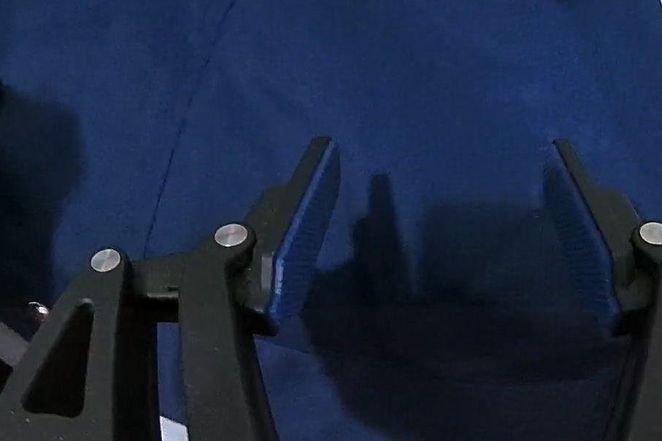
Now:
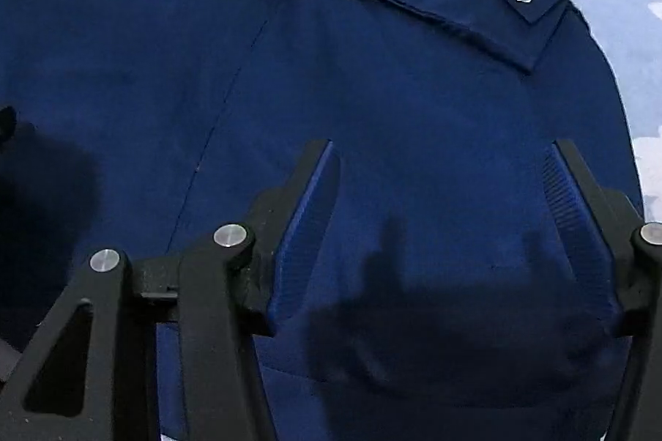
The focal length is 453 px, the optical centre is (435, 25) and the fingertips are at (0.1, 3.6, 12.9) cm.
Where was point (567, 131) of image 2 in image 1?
[609, 55]
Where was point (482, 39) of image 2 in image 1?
out of view
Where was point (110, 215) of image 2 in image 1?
[95, 174]
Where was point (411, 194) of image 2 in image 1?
[434, 133]
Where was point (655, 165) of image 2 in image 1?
out of view
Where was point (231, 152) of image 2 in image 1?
[227, 92]
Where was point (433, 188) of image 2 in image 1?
[460, 124]
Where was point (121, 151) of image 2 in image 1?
[108, 103]
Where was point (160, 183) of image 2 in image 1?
[148, 133]
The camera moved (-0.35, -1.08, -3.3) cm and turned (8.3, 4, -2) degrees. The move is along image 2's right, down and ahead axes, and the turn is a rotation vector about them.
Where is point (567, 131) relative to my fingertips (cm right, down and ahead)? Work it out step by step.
Match in image 1: (609, 55)
Lens distortion: too large to triangulate
Depth by eye ≈ 28.0 cm
Right of the camera ≈ 8.6 cm
Down from the camera ≈ 6.9 cm
From the fingertips = (right, down, depth) - fingertips = (8.6, 6.9, 28.0) - (0.1, 3.6, 12.9) = (8.5, 3.3, 15.1) cm
Would closing now pinch that exact spot? no
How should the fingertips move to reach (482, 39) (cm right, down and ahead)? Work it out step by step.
Match in image 1: out of view, so can't triangulate
Depth by eye ≈ 30.9 cm
Right of the camera = (x - centre x) * depth / focal length = (482 - 435) * 30.9 / 453 = 3.2 cm
Down from the camera = (y - centre y) * depth / focal length = (39 - 25) * 30.9 / 453 = 1.0 cm
From the fingertips = (right, down, depth) - fingertips = (3.2, 1.0, 30.9) - (0.1, 3.6, 12.9) = (3.1, -2.6, 18.0) cm
Would closing now pinch that exact spot? no
